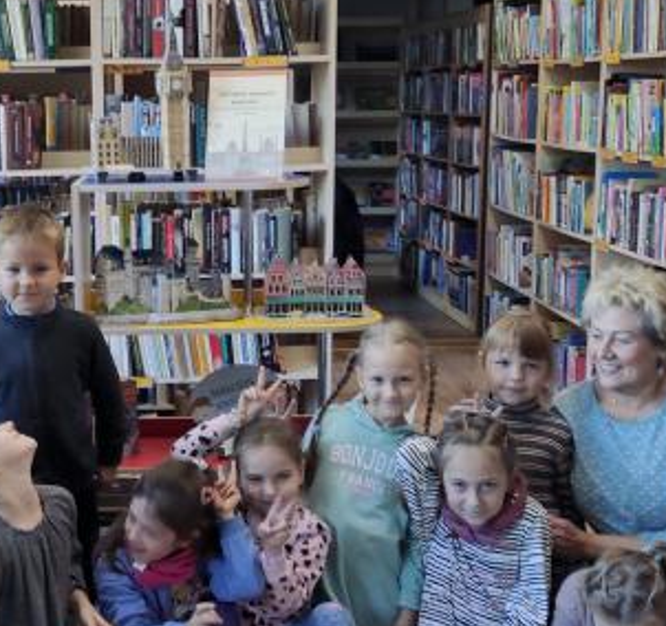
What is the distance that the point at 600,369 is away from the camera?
2803mm

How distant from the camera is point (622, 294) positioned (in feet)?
9.00

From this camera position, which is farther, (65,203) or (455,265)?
(455,265)

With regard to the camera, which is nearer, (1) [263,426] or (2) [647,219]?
(1) [263,426]

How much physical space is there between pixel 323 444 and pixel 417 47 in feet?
22.5

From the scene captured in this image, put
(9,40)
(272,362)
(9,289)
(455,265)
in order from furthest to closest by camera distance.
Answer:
(455,265), (9,40), (272,362), (9,289)

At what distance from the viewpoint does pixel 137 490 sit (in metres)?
2.44

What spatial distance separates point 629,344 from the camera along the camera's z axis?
2725 millimetres

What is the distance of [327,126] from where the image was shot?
4.76m

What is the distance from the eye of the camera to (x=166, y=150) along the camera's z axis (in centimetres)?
361

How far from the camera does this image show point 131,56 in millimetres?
4729

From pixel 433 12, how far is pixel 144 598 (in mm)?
8072

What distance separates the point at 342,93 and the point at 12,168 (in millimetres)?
5634

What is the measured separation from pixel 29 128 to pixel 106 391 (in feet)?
7.47

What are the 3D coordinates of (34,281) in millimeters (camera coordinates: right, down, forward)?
(-667, -72, 2561)

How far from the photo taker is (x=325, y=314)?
11.6 ft

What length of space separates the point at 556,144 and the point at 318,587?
406 centimetres

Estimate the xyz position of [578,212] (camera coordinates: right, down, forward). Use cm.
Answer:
(121, -50, 600)

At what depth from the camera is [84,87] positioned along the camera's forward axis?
506 cm

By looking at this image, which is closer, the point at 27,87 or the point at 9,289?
the point at 9,289

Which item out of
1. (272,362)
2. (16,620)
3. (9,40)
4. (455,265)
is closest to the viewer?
(16,620)

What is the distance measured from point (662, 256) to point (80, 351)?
118 inches

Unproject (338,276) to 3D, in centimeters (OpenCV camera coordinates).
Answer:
(1, -11, 353)
